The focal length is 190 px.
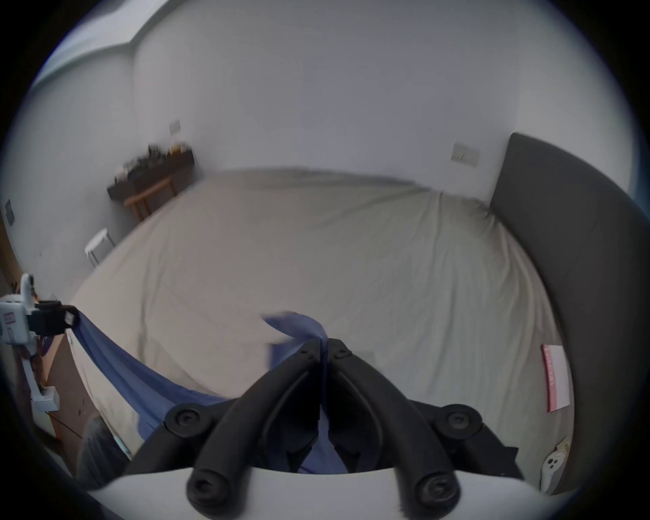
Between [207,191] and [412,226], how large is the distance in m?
1.118

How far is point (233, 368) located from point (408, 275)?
1.555ft

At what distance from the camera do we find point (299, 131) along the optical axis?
0.980 meters

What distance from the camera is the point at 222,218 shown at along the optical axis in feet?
2.381

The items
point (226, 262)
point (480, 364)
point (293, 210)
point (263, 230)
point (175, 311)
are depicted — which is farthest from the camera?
point (293, 210)

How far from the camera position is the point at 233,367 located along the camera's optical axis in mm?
314

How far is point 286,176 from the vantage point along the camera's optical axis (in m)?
1.047

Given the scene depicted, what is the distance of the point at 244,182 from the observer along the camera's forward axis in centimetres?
102.7

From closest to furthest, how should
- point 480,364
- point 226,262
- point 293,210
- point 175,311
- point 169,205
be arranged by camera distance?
point 480,364 → point 175,311 → point 226,262 → point 293,210 → point 169,205

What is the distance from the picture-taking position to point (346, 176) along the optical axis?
1.036 metres

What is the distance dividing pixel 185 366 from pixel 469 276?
777 mm

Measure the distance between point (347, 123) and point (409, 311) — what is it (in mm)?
998

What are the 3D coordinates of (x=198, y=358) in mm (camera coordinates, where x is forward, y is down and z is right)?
(316, 209, -268)

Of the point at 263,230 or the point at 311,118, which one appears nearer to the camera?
the point at 263,230

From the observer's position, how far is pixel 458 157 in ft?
2.648

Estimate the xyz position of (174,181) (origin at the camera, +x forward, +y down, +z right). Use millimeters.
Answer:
(1217, -674, -1287)

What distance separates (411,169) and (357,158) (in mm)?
321

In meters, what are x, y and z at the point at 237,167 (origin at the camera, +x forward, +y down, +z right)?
(1.243, -0.696, -0.662)

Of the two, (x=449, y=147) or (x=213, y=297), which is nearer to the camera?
(x=213, y=297)

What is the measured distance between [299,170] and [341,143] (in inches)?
12.63

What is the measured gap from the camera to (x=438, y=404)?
24.8cm

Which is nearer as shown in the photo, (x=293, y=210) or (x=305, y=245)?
(x=305, y=245)

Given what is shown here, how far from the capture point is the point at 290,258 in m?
0.541
